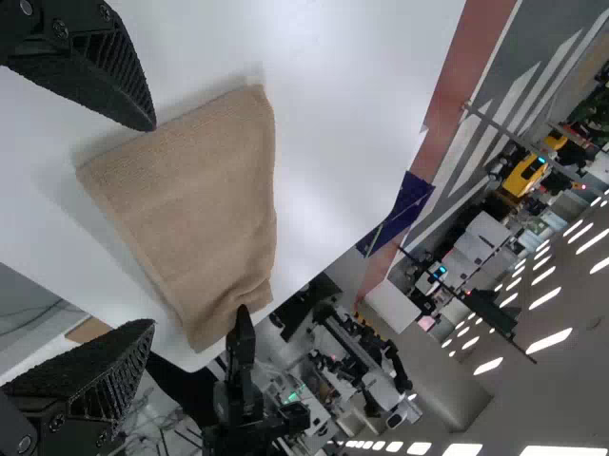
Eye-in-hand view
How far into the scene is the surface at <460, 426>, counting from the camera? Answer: In this image, the depth of the surface at <460, 426> is roughly 575.9 cm.
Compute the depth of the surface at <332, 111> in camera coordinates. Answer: The surface at <332, 111> is at a depth of 46.0 cm.
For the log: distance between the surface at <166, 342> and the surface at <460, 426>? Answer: The estimated distance from the surface at <460, 426> to the surface at <166, 342> is 652.4 cm.
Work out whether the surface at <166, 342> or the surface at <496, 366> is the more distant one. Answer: Between the surface at <166, 342> and the surface at <496, 366>, the object deeper in the scene is the surface at <496, 366>.
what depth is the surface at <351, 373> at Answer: The camera depth at the surface at <351, 373> is 353.4 cm.
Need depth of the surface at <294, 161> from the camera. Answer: The surface at <294, 161> appears at a camera distance of 47.8 cm.
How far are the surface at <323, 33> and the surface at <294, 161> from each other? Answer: Going straight from the surface at <323, 33> to the surface at <294, 161> covers 16.2 cm.
